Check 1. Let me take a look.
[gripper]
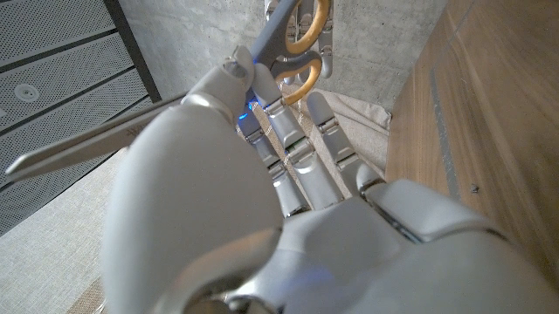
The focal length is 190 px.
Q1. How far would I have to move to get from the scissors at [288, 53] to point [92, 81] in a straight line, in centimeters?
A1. 145.0

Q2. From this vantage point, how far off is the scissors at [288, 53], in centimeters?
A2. 13.9

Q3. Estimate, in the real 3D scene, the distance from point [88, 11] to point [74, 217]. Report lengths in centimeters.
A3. 107.7

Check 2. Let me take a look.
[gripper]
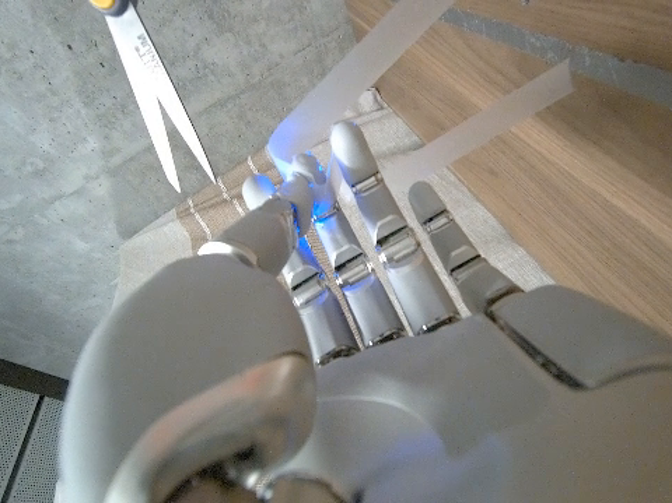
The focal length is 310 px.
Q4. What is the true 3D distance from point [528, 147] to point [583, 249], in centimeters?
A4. 11.7

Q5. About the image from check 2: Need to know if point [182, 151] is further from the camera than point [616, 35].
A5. yep

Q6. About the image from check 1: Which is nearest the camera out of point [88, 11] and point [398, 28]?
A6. point [398, 28]

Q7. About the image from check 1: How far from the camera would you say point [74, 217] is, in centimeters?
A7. 49.5

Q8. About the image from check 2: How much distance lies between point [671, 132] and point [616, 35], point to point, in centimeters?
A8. 6.8

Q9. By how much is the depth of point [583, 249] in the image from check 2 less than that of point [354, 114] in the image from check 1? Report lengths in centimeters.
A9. 50.3

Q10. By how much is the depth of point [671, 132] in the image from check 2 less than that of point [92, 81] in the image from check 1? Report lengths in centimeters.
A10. 90.0

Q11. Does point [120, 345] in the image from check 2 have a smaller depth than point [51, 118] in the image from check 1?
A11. yep

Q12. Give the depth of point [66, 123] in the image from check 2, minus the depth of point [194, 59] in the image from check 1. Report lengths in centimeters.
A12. -35.1

